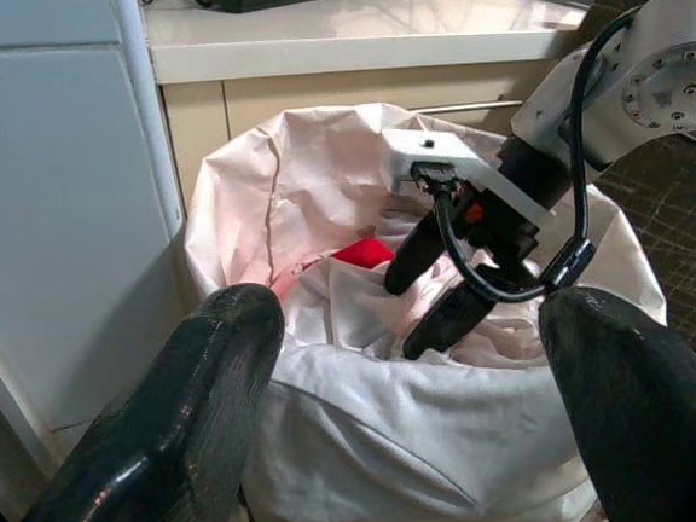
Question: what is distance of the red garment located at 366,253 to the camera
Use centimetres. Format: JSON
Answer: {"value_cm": 41.2}

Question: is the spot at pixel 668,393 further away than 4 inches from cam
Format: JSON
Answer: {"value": false}

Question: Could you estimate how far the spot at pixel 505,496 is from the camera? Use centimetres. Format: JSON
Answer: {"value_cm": 24.9}

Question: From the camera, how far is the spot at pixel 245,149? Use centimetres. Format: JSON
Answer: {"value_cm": 42.2}

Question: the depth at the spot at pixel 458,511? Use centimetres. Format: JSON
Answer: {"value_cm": 24.2}

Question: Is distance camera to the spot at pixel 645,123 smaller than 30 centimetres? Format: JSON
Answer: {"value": true}

